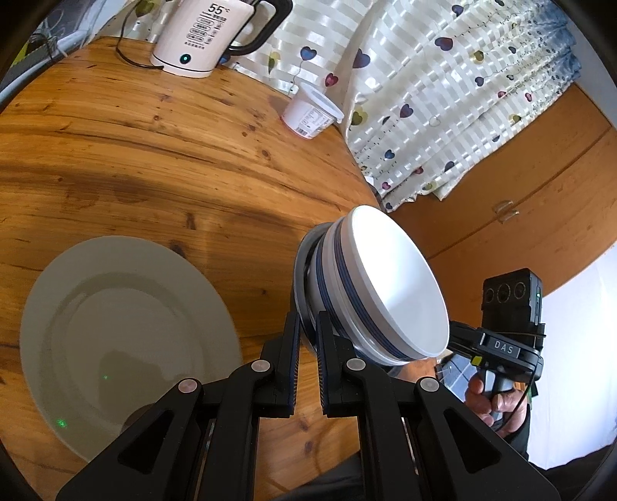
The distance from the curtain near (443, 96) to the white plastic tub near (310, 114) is 0.678 meters.
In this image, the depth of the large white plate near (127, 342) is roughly 0.113 meters.
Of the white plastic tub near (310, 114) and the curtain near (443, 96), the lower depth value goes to the white plastic tub.
